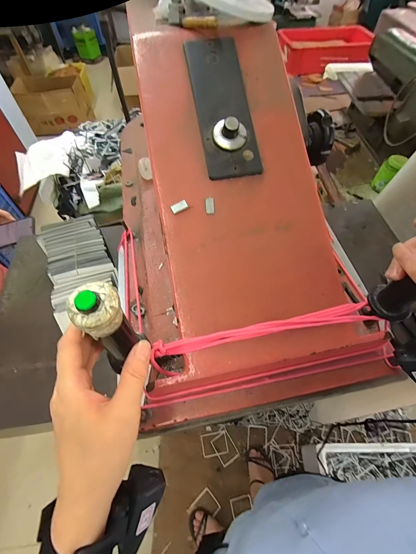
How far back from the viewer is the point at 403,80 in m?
1.056

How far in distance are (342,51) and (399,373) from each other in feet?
5.576

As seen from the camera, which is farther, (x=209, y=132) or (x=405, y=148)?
(x=405, y=148)

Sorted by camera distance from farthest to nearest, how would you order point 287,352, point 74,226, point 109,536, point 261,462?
point 261,462, point 74,226, point 287,352, point 109,536

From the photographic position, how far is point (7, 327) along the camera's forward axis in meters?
0.529

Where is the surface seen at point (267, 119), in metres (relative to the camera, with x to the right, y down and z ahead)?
(0.078, -0.208, 0.352)

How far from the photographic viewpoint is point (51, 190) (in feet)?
4.131

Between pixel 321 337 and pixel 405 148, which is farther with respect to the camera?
pixel 405 148

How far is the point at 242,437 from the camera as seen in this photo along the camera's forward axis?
1.152m

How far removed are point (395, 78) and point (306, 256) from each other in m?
1.255

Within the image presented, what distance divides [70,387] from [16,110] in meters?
2.459

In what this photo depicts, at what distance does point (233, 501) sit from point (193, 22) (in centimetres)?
138.1

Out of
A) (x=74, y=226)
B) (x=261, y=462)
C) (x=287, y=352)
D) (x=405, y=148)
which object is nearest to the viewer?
(x=287, y=352)

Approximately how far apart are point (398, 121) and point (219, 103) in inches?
41.44

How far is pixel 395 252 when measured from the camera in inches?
10.79

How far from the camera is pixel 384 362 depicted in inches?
13.97

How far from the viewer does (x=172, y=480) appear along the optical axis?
3.588 feet

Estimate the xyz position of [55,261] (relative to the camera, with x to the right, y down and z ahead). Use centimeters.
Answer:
(-28.5, -2.9, 50.1)

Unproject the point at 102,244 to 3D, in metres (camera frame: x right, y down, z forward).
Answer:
(-0.208, -0.064, 0.526)

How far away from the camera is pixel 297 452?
1.121 meters

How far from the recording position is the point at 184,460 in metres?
1.119

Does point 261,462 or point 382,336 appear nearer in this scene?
point 382,336

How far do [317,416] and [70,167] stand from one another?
4.873 ft
